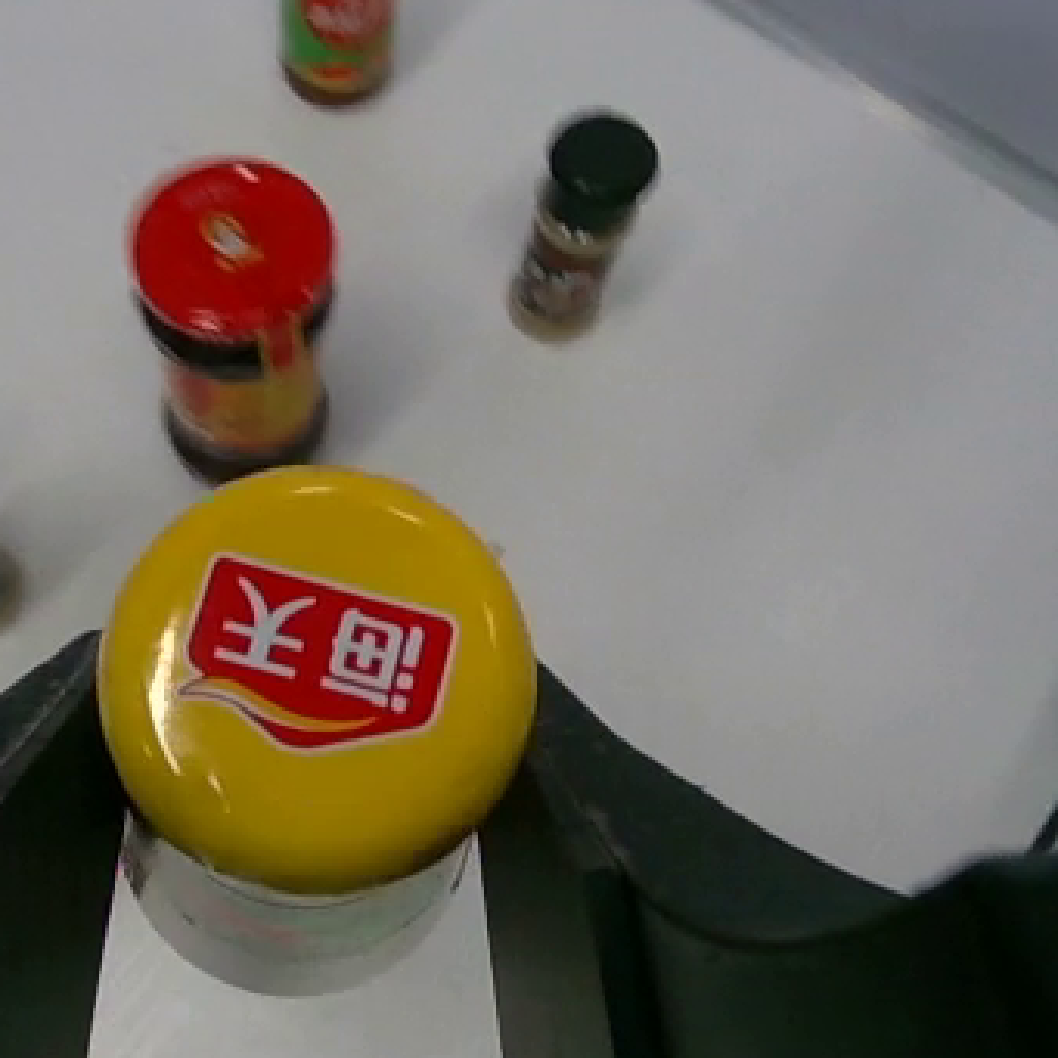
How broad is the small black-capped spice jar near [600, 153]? 0.033 m wide.
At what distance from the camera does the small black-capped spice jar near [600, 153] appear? The small black-capped spice jar near [600, 153] sits about 0.434 m away.
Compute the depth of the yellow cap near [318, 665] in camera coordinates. That's 0.101 m.
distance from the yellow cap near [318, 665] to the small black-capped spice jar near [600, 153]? I'd say 0.375 m.
